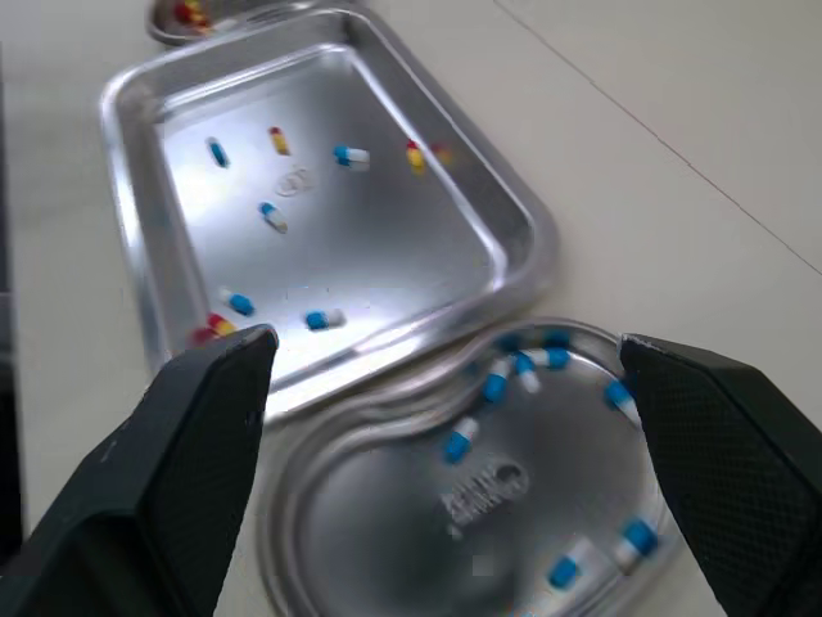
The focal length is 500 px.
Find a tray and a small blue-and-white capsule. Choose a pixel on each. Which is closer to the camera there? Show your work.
Tray: at (427, 256), depth ~ 28.7 cm
Small blue-and-white capsule: at (640, 540), depth ~ 19.7 cm
Depths: 19.7 < 28.7
Closer to the camera: small blue-and-white capsule
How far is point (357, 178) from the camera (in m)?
0.32
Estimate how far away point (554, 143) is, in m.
0.32
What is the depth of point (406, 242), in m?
0.29
